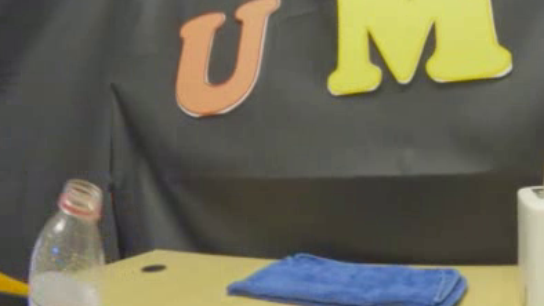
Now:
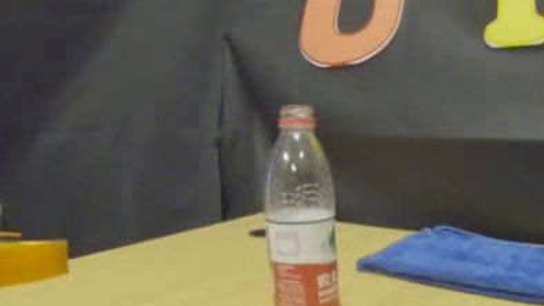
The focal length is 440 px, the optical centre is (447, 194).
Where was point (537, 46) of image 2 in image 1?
[371, 92]
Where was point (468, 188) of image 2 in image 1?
[320, 219]
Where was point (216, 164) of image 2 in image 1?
[111, 207]
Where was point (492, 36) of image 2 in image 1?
[333, 85]
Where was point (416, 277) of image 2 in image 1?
[273, 297]
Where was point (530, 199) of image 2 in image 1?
[371, 225]
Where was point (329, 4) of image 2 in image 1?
[200, 57]
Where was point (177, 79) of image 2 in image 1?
[73, 128]
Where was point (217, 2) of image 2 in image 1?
[105, 52]
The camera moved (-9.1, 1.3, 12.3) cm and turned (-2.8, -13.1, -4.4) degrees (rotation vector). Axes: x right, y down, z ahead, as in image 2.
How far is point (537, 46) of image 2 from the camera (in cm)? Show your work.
Same point in image 1: (371, 92)
Lens distortion: too large to triangulate
Depth ≈ 66.9 cm
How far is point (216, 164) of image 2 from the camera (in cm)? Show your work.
Same point in image 1: (111, 207)
Lens distortion: too large to triangulate
Depth ≈ 107.3 cm
